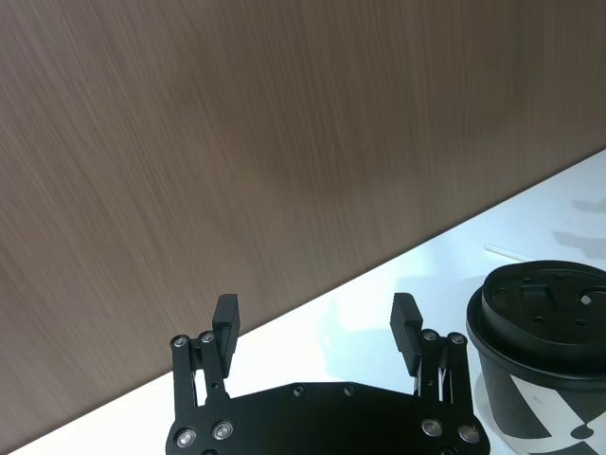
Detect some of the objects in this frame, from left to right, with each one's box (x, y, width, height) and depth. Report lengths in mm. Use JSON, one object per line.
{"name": "paper coffee cup", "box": [467, 261, 139, 194], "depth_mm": 185}
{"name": "white stick", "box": [484, 244, 50, 19], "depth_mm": 444}

